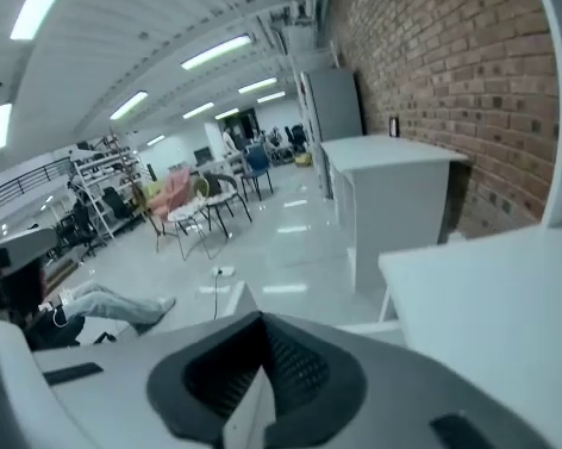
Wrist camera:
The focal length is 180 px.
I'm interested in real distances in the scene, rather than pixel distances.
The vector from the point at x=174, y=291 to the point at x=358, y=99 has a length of 2.82 m.
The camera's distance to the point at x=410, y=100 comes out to 0.91 m.
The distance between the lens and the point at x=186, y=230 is 2.48 m.
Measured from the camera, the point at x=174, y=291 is 1.41 m away.
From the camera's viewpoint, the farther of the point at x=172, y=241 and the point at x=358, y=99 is the point at x=172, y=241.
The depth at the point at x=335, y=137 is 1.96 m.
